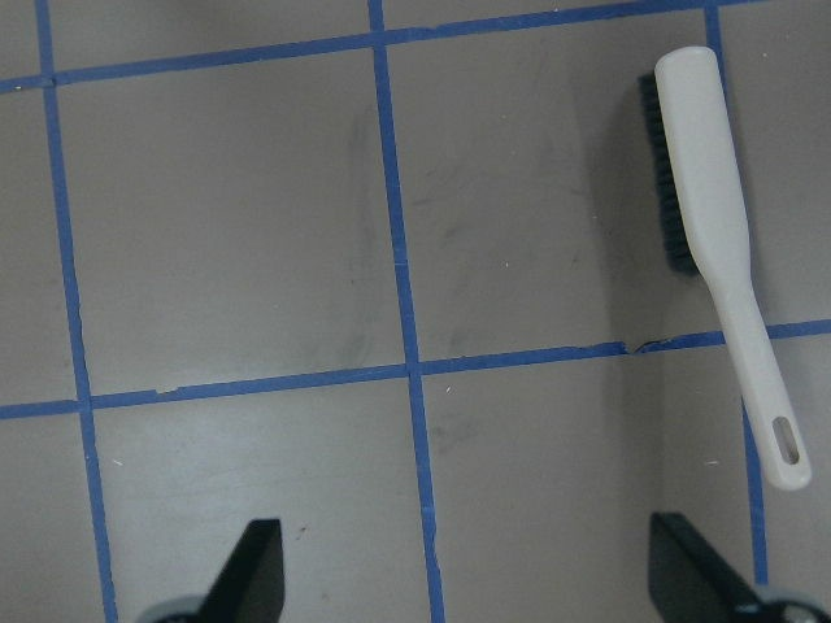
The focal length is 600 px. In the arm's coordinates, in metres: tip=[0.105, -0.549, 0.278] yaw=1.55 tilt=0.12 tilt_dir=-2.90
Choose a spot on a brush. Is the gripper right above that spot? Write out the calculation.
Brush: pixel (682, 96)
Where the gripper would land: (449, 400)
Offset right in the picture ≈ 0.149 m
Offset up in the picture ≈ 0.196 m
Picture right, in the arm's axes = (cos(yaw), sin(yaw)) = (cos(1.55), sin(1.55)) = (0.021, 1.000)
Picture up, in the arm's axes = (-sin(yaw), cos(yaw)) = (-1.000, 0.021)
Move = offset right * picture right + offset up * picture up = 0.149 * (0.021, 1.000) + 0.196 * (-1.000, 0.021) = (-0.193, 0.153) m
Goal = tip + move = (0.105, -0.549) + (-0.193, 0.153) = (-0.088, -0.396) m
Length of the move = sqrt((-0.193)^2 + 0.153^2) = 0.246 m
Lined up (within 0.02 m)? 0.246 >= 0.02, so no
